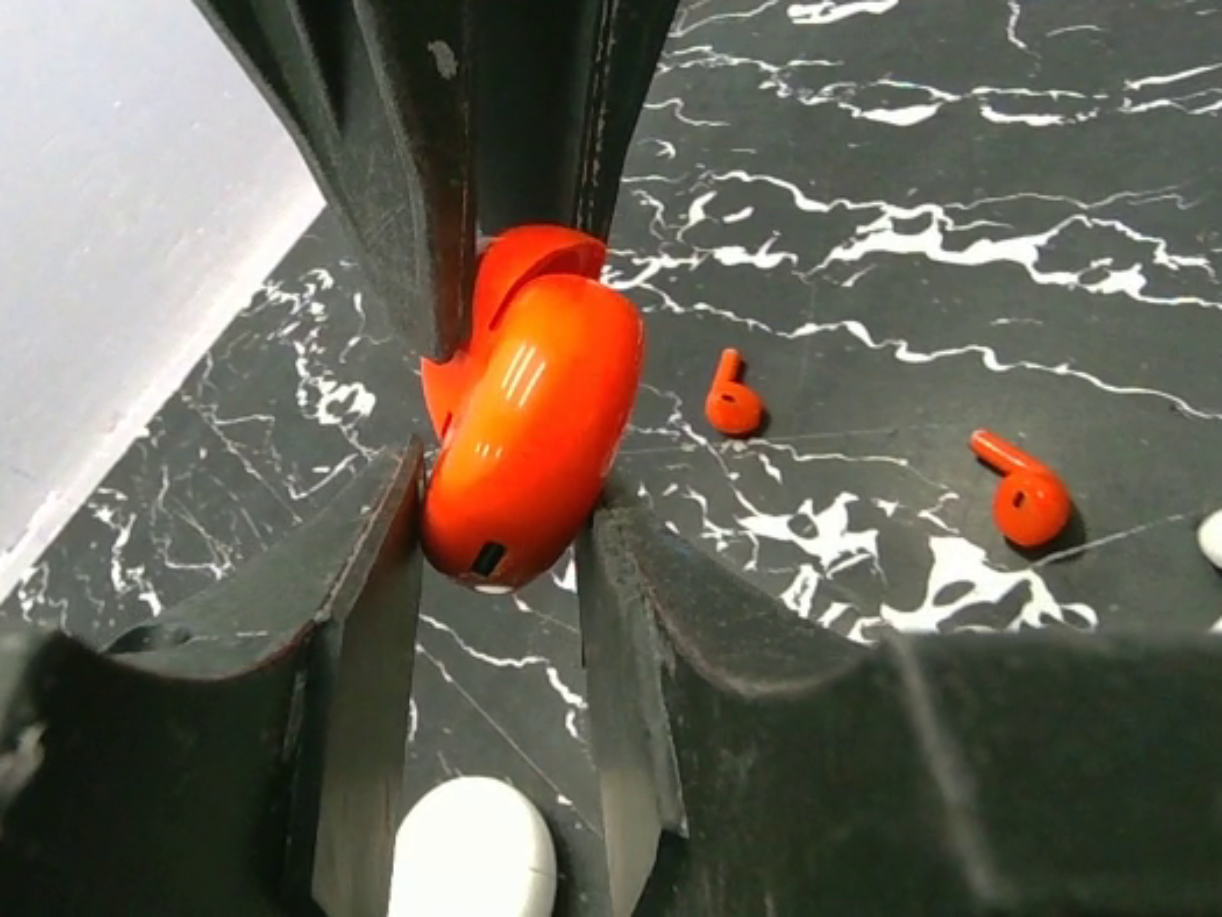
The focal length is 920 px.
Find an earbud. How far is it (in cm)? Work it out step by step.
Location: (1029, 508)
Edge pixels: (1011, 444), (1043, 544)
Size in the image = sqrt((1043 - 1011)**2 + (544 - 444)**2) = 105 px
Physical size ~ 2.5 cm
Distance = focal length * physical size / size in the image = 920 * 2.5 / 105 = 21.9 cm
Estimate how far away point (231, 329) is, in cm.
56.2
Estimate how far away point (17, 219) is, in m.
0.530
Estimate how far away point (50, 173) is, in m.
0.535
